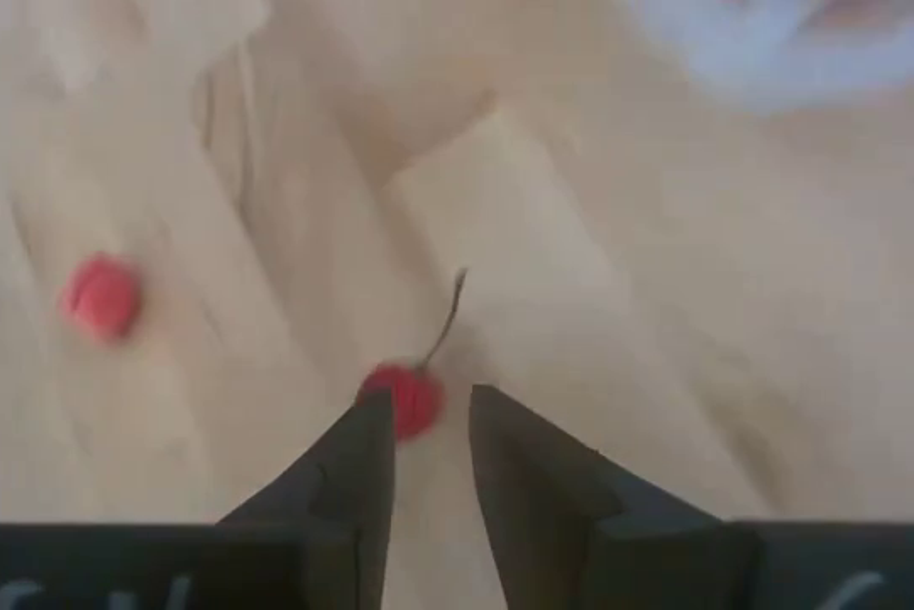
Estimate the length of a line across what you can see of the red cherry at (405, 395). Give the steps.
Actual size: about 2.2 cm
Endpoints: (379, 366), (431, 424)
Apparent size = sqrt((431 - 379)^2 + (424 - 366)^2) = 78 px
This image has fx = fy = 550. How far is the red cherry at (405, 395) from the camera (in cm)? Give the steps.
Distance = focal length * actual size / apparent size = 550 * 2.2 / 78 = 15.5 cm
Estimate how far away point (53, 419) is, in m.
0.21
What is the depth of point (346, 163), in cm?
17.9
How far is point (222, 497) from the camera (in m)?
0.18
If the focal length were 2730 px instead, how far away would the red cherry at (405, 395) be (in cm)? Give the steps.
Distance = focal length * actual size / apparent size = 2730 * 2.2 / 78 = 77.0 cm
